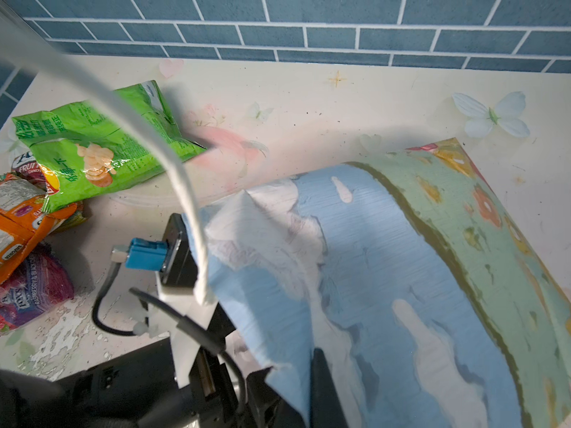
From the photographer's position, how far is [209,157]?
1.381ft

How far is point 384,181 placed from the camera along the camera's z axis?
15.5 centimetres

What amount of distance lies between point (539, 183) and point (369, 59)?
325 millimetres

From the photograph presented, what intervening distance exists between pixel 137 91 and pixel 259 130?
0.185 metres

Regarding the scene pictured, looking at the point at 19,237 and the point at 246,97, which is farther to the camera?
the point at 246,97

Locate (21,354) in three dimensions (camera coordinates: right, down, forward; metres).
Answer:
(-0.360, 0.180, 0.358)

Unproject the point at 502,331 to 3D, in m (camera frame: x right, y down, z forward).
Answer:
(0.115, 0.058, 0.116)

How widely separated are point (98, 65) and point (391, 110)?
609 millimetres

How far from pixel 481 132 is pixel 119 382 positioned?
48.8cm

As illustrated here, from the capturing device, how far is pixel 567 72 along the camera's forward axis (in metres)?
0.369

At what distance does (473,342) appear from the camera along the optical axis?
105 mm

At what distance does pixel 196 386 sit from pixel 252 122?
37.5 centimetres

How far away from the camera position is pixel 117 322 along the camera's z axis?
34.9cm

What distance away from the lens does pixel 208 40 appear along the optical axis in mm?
496

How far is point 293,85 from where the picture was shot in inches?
17.53

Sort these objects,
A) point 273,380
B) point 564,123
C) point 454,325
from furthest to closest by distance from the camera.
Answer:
point 564,123 > point 454,325 > point 273,380

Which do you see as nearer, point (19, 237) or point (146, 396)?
point (146, 396)

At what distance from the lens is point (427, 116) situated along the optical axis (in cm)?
37.5

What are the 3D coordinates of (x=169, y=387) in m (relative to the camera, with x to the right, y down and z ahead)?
(-0.068, 0.096, 0.145)

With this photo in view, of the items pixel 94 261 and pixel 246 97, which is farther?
pixel 246 97

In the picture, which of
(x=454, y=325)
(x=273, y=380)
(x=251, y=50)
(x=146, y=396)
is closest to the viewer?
(x=273, y=380)

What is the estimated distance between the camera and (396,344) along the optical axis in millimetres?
122

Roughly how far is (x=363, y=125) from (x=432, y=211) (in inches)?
10.95
